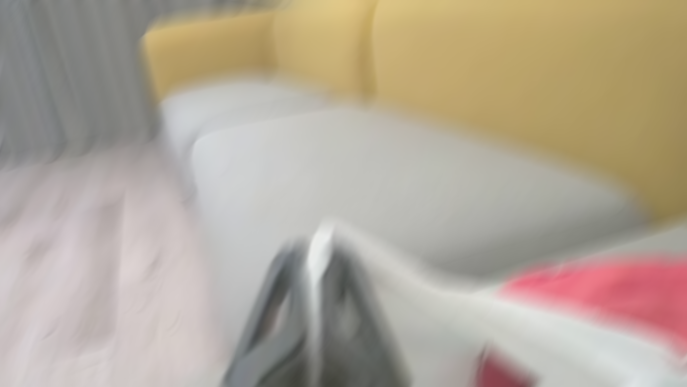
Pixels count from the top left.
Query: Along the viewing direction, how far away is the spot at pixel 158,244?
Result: ~1.7 m
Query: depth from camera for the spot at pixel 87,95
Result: ~3.3 m
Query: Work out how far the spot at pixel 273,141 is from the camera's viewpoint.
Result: ~1.2 m
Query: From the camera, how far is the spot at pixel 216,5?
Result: ~3.5 m
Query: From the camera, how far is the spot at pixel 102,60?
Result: ~3.3 m
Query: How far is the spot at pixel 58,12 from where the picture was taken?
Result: ~3.1 m
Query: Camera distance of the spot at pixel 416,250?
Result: ~0.7 m
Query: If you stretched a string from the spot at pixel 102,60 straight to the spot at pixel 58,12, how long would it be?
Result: ~0.4 m
